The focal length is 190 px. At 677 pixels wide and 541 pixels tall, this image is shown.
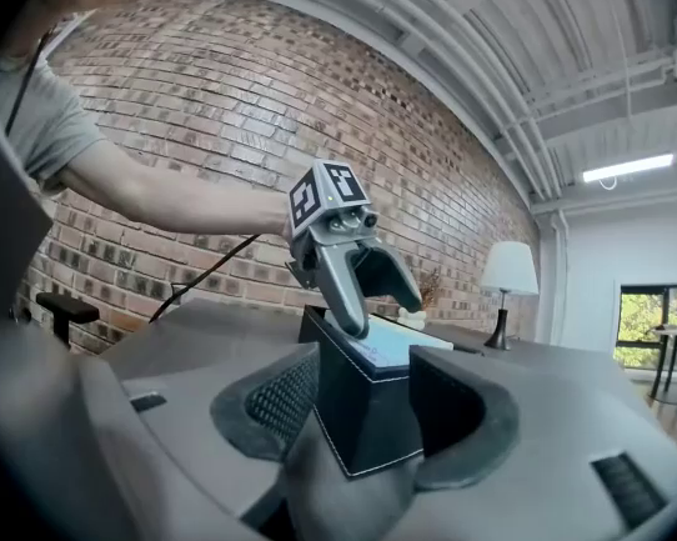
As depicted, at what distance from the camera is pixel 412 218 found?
0.845 m

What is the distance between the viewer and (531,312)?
1838 millimetres

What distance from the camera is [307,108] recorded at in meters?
0.624

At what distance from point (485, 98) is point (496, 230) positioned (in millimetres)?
1161

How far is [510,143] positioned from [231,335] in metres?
2.431

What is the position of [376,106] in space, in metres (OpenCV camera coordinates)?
(0.178, -0.846, 0.758)

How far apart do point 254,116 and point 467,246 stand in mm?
1333

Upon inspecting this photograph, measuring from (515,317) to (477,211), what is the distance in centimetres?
136.8

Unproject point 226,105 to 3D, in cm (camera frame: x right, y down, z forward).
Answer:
(-43.3, -59.2, 50.3)

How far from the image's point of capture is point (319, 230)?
0.636 feet

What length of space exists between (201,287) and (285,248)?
0.292 m

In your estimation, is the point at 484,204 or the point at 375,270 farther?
the point at 484,204

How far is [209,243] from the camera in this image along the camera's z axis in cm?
52.6

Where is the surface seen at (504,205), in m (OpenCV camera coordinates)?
(1.610, -0.619, 1.368)

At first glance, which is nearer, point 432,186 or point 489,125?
point 432,186

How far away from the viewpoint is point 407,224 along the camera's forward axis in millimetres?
831

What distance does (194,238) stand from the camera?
50.8cm

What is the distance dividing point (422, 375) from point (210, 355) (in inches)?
11.08

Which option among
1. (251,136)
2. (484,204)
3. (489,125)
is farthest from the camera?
(489,125)

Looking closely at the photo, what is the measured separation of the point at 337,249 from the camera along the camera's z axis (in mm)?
194

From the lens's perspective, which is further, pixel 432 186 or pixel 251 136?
pixel 432 186

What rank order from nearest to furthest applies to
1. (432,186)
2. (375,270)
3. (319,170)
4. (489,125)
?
(319,170) → (375,270) → (432,186) → (489,125)

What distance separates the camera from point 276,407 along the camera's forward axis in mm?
76
